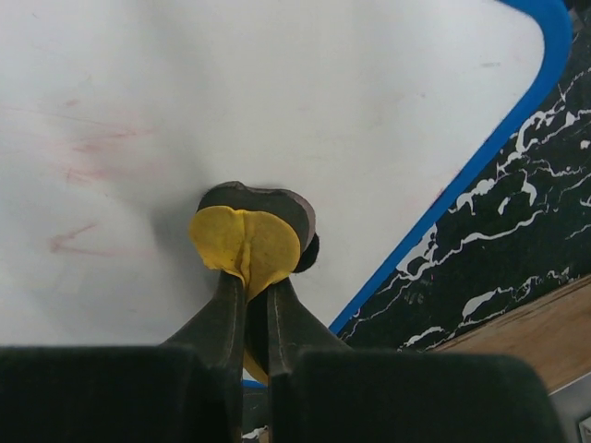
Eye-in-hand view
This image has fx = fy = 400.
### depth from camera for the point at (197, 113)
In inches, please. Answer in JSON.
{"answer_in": 4.4}

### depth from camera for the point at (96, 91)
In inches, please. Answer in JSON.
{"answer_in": 4.0}

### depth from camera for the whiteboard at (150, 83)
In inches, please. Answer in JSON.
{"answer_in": 4.1}

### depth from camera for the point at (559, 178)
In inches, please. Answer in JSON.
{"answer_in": 10.6}

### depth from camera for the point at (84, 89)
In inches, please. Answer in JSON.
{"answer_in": 4.0}

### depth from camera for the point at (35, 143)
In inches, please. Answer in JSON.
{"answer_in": 4.3}

